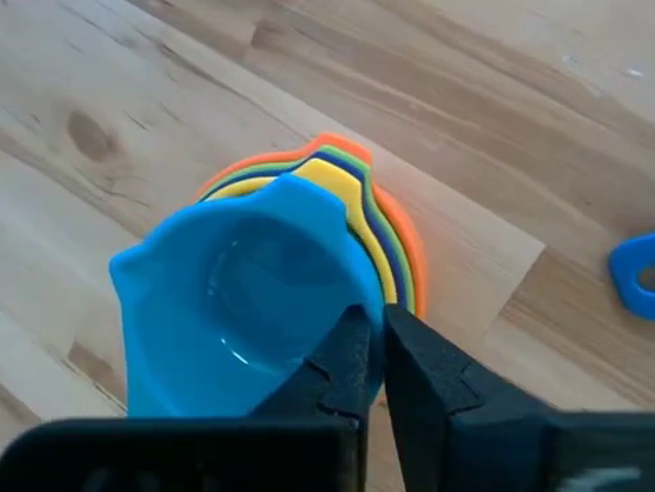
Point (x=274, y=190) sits 11.2cm from the camera.
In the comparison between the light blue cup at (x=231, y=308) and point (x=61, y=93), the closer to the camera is the light blue cup at (x=231, y=308).
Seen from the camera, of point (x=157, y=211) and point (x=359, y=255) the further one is point (x=157, y=211).
